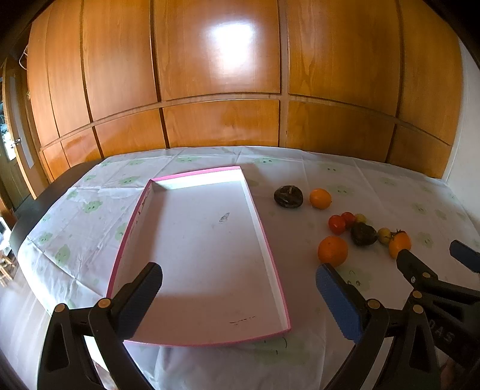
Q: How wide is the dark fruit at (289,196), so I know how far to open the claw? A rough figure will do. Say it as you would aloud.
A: Five centimetres.
